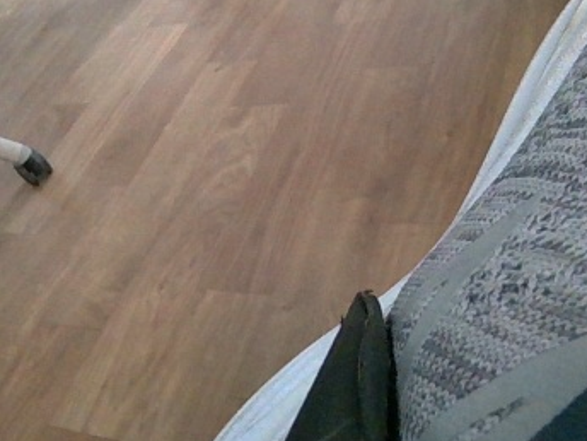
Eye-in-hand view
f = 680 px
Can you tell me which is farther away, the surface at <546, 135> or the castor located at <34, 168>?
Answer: The castor located at <34, 168>
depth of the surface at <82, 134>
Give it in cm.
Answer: 126.4 cm
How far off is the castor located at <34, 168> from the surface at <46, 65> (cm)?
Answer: 47.6 cm
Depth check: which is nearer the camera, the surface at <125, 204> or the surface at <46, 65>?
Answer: The surface at <125, 204>
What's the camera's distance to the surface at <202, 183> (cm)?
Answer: 101.2 cm
